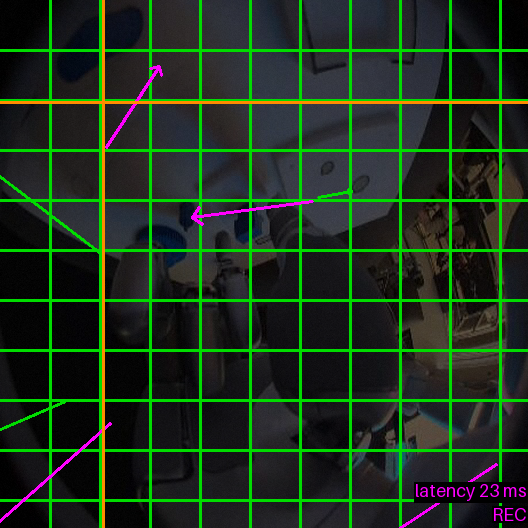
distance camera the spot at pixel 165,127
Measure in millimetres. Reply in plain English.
The depth of the spot at pixel 165,127 is 71 millimeters.
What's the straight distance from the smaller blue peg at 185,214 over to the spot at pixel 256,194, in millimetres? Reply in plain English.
The distance separating the smaller blue peg at 185,214 and the spot at pixel 256,194 is roughly 65 millimeters.
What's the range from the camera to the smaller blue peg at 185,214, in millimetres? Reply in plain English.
The photo places the smaller blue peg at 185,214 at a depth of 124 millimeters.
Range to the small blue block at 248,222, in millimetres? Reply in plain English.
From the lens, the small blue block at 248,222 is about 130 millimeters away.
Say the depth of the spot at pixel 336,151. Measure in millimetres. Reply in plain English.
Relative to the camera, the spot at pixel 336,151 sits at a depth of 104 millimeters.
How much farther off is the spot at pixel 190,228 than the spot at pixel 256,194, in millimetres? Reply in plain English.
Compared with the spot at pixel 256,194, the spot at pixel 190,228 is farther from the lens by 25 millimeters.
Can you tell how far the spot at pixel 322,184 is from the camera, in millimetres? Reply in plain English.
The camera is separated from the spot at pixel 322,184 by 134 millimeters.
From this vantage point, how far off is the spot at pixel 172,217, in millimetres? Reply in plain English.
From the viewpoint of this photo, the spot at pixel 172,217 is 137 millimeters away.
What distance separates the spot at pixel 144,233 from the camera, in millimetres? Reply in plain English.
The spot at pixel 144,233 is at a depth of 132 millimeters.
